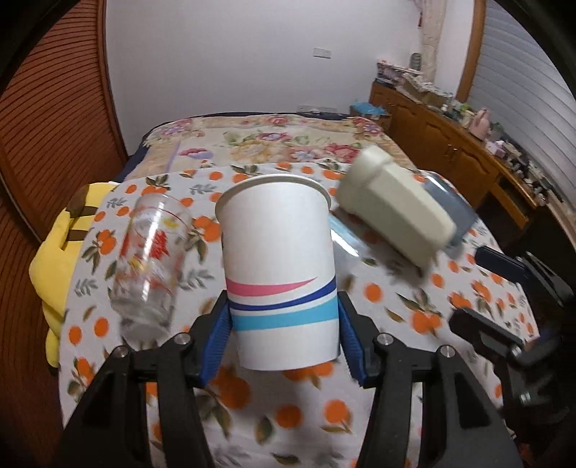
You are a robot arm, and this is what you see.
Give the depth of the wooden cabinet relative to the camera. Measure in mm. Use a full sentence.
The distance between the lens and the wooden cabinet is 1096 mm.

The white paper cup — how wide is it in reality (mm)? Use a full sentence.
The white paper cup has a width of 51 mm.

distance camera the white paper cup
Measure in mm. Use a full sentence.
The scene depth at the white paper cup is 89 mm.

